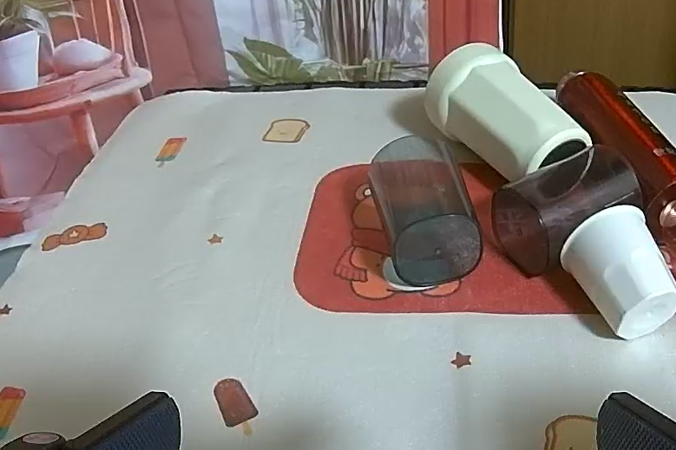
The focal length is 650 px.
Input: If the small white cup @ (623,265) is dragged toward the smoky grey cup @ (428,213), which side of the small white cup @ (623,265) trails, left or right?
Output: Right.
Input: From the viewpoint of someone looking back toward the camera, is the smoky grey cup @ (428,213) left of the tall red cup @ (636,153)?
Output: No.
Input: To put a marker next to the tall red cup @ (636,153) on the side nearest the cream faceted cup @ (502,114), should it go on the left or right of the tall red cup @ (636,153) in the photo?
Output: Left.
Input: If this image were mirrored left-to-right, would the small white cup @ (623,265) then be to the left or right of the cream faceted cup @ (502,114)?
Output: Left.
